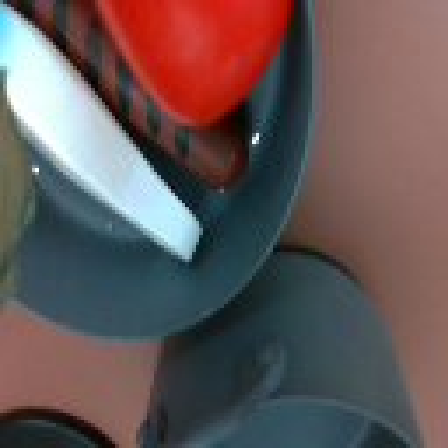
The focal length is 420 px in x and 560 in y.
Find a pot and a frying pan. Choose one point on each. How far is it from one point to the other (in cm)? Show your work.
Pot: at (281, 393), depth ≈ 13.0 cm
Frying pan: at (264, 229), depth ≈ 13.8 cm
Offset across the image ≈ 3.8 cm
Depth offset = 13.8 − 13.0 = 0.8 cm
Distance = √(offset across the image² + depth offset²) = √(3.8² + 0.8²) = 3.9 cm
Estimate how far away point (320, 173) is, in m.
0.166
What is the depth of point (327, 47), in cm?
15.1
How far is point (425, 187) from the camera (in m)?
0.168
